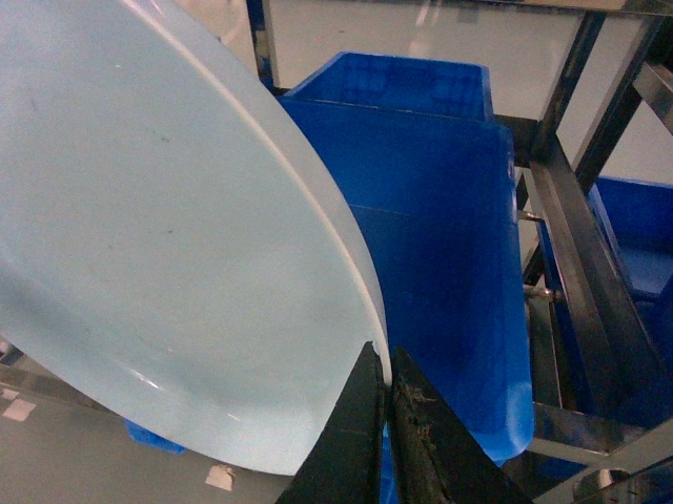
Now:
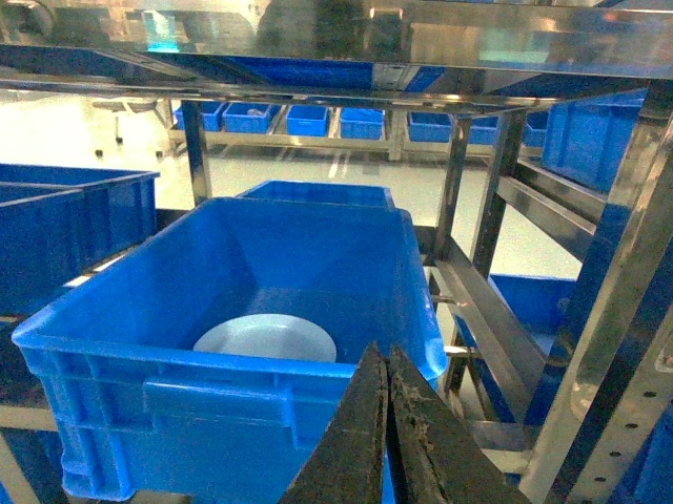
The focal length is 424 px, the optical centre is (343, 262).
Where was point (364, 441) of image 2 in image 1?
on the gripper
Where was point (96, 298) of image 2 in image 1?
hidden
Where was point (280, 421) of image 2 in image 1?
hidden
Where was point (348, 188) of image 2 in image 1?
[437, 65]
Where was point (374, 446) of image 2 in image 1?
on the gripper
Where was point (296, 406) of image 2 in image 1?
hidden
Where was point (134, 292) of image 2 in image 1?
hidden
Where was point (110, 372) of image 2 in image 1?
hidden
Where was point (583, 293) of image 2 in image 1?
out of view
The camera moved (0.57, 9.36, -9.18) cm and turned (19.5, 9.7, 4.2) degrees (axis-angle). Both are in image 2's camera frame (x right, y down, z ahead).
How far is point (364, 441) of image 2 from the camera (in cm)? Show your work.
In image 1: it moves with the camera, so can't triangulate
Depth ≈ 6.8 cm
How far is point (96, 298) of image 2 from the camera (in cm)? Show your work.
In image 1: hidden, so can't triangulate
Depth ≈ 39.2 cm
